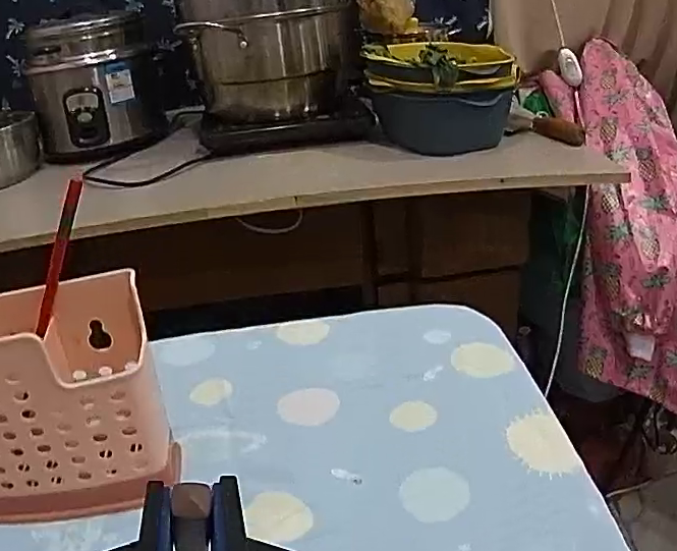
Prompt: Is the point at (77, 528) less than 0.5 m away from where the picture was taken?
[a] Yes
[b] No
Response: a

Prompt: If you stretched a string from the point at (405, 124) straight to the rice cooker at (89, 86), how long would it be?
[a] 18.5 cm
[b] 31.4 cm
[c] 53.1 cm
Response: c

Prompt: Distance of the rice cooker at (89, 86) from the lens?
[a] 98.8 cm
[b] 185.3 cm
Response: a

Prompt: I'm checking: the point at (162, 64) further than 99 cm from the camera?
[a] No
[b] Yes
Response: b

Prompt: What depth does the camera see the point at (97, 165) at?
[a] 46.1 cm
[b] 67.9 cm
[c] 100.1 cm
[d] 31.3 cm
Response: c

